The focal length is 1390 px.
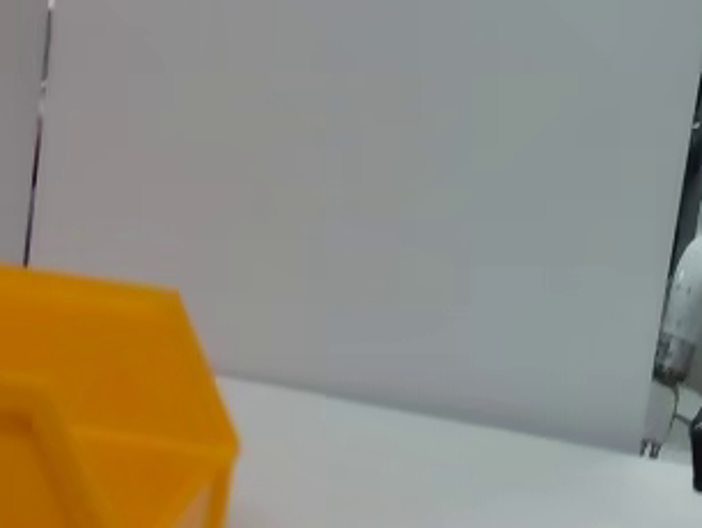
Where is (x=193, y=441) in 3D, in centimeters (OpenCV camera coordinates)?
(-6.3, 7.2, 57.7)

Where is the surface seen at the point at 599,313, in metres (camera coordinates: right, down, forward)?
(0.150, 0.030, 0.838)

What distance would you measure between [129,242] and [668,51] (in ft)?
1.17

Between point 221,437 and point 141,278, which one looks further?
point 141,278

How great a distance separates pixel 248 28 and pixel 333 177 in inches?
4.14

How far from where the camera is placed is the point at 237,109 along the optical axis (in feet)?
2.85

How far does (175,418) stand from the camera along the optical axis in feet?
1.89

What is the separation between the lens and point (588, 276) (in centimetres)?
83.6

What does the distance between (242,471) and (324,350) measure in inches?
6.64

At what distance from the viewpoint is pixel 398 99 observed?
843 millimetres

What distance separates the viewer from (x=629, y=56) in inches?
31.74

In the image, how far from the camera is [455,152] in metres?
0.84

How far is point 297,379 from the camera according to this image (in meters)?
0.89

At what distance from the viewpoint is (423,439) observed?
80.3cm

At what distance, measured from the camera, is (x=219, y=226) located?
2.900 ft

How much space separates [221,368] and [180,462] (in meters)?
0.33

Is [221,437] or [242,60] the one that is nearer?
[221,437]

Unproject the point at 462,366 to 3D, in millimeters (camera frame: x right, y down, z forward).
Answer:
(68, 63, 861)

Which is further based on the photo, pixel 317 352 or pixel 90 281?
pixel 317 352

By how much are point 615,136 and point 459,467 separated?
21.6 centimetres

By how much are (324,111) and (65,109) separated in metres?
0.17
